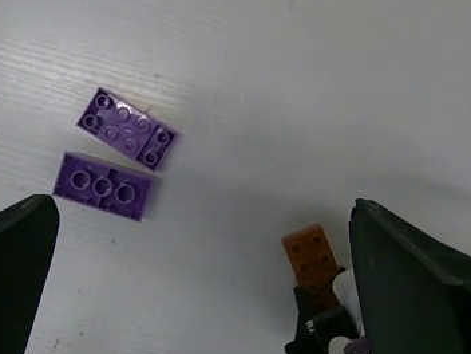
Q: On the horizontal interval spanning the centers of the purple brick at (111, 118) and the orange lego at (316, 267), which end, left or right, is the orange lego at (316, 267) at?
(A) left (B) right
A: (B)
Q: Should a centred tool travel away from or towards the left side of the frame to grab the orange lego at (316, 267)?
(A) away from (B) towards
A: (A)
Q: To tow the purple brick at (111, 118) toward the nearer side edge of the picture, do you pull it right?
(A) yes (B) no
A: (B)
